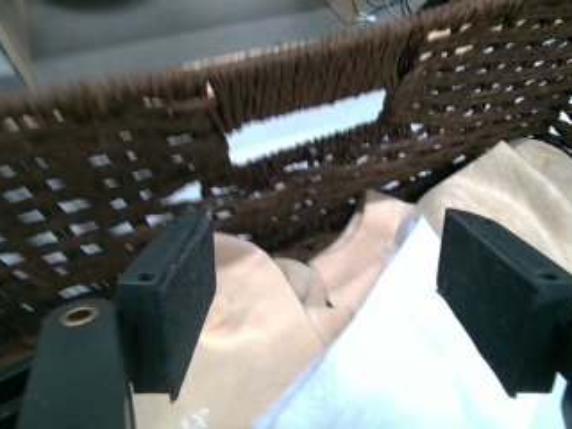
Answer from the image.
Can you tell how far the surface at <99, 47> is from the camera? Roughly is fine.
137 centimetres.
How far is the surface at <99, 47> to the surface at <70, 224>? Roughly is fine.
148 centimetres.
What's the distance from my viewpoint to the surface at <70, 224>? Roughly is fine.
15 centimetres.
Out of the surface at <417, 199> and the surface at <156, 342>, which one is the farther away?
The surface at <417, 199>.
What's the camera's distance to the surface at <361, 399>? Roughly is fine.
14 centimetres.
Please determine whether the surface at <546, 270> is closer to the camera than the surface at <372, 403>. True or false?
True.
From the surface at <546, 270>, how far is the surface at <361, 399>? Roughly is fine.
9 centimetres.
